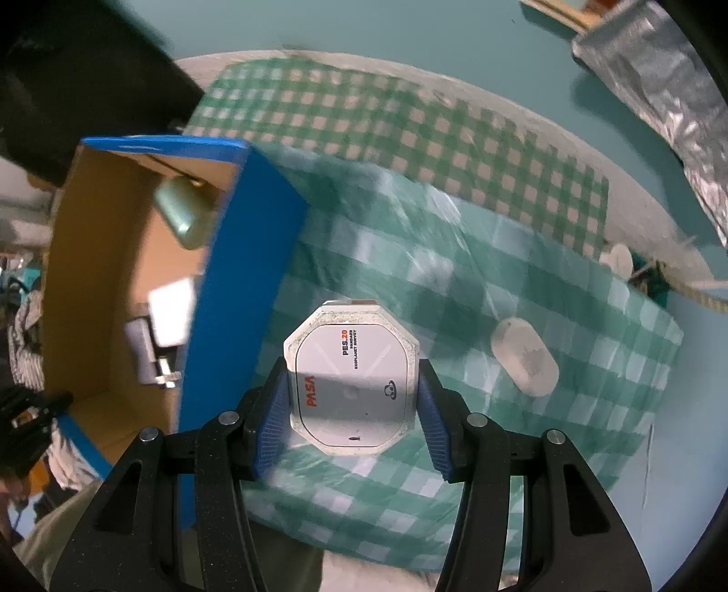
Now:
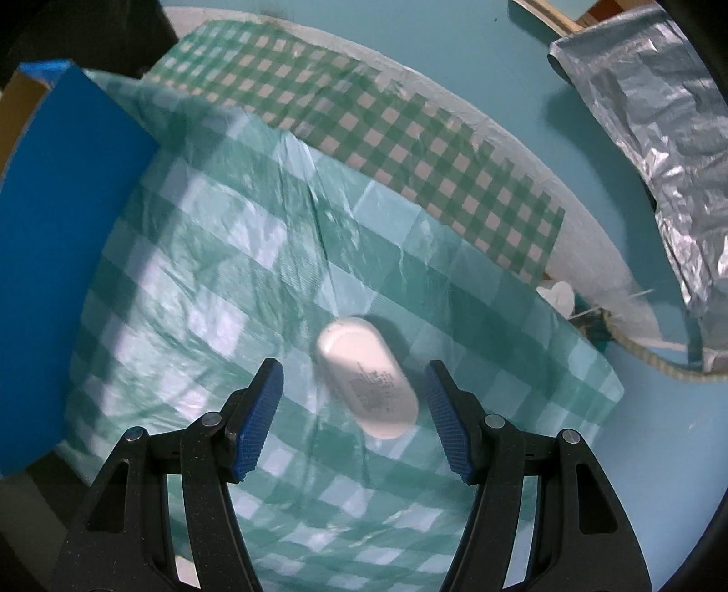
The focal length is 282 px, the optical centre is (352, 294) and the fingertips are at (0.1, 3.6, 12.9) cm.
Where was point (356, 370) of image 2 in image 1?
[523, 352]
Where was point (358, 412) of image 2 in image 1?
[524, 381]
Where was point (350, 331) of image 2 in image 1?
[516, 327]
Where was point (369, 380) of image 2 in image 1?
[531, 357]
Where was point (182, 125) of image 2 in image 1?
[327, 185]
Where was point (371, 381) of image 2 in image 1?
[532, 357]
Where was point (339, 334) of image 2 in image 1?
[509, 330]
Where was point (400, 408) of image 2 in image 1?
[549, 372]
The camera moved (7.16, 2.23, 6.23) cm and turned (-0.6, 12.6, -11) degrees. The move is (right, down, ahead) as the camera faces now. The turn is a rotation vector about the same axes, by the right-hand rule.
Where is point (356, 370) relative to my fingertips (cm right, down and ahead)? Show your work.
Match in image 1: (523, 352)
Lens distortion: too large to triangulate
Estimated depth: about 13.5 cm
Right of the camera = (x - centre x) * depth / focal length = (356 - 352) * 13.5 / 282 = 0.2 cm
Down from the camera = (y - centre y) * depth / focal length = (370 - 294) * 13.5 / 282 = 3.6 cm
From the fingertips = (right, down, depth) - fingertips = (0.2, 3.6, 13.5) - (0.1, 3.6, 12.9) = (0.1, 0.0, 0.6) cm
Would the fingertips close on that exact spot? maybe
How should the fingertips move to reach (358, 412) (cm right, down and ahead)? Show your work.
Match in image 1: (524, 381)
Lens distortion: too large to triangulate
Estimated depth: about 13.6 cm
Right of the camera: about 0.3 cm
Down from the camera: about 6.1 cm
From the fingertips = (right, down, depth) - fingertips = (0.3, 6.1, 13.6) - (0.1, 3.6, 12.9) = (0.2, 2.5, 0.7) cm
Would the fingertips close on that exact spot? no
